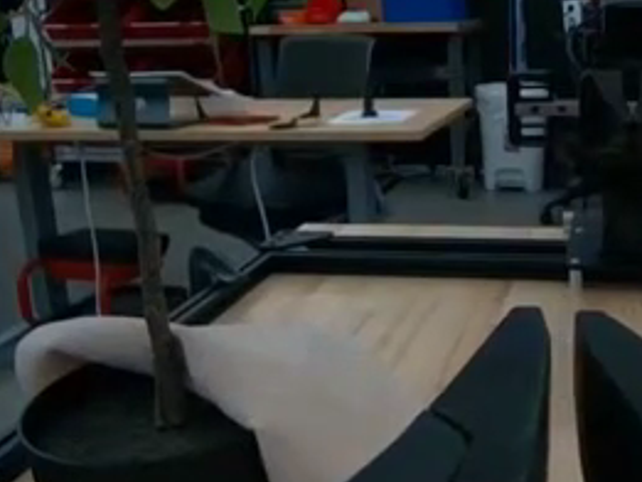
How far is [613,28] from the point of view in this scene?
1.998 ft

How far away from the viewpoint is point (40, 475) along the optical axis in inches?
14.37

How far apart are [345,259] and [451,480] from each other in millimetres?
844

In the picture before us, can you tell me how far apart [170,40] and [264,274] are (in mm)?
3763

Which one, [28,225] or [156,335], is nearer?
[156,335]

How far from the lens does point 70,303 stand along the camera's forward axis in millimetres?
3864

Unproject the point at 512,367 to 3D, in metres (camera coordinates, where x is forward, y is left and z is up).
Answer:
(0.083, -0.020, -0.014)

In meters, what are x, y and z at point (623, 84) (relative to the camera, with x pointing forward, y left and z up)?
(0.589, -0.235, 0.123)

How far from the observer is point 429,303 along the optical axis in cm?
78.5

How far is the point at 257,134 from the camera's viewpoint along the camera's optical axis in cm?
291.2

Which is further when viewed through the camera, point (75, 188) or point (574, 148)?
point (75, 188)

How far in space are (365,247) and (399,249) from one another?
0.047 meters

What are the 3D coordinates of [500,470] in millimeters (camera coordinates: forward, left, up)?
(63, -14, -18)

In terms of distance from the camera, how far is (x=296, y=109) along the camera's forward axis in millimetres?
3291

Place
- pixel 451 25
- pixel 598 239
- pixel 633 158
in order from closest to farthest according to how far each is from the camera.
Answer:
1. pixel 633 158
2. pixel 598 239
3. pixel 451 25

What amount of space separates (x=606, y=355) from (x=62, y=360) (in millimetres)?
385

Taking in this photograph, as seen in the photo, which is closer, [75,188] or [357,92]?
[357,92]

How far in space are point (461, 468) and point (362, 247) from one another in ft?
2.922

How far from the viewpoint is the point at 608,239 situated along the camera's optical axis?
77.5cm

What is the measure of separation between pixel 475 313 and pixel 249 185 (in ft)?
8.968

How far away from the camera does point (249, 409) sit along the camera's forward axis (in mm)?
361

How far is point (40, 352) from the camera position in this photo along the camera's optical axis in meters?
0.442

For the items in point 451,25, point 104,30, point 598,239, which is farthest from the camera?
point 451,25
